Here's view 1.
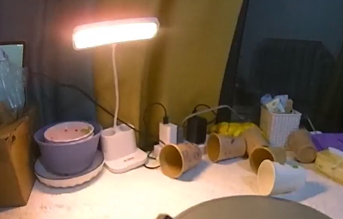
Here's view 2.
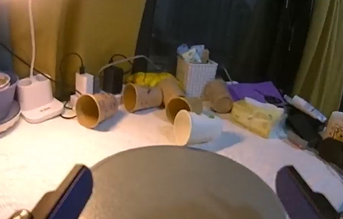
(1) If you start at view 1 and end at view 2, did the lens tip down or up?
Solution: down
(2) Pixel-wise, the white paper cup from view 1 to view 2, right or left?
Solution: left
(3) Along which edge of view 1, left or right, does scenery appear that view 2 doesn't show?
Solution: left
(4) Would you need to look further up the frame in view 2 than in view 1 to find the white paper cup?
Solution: yes
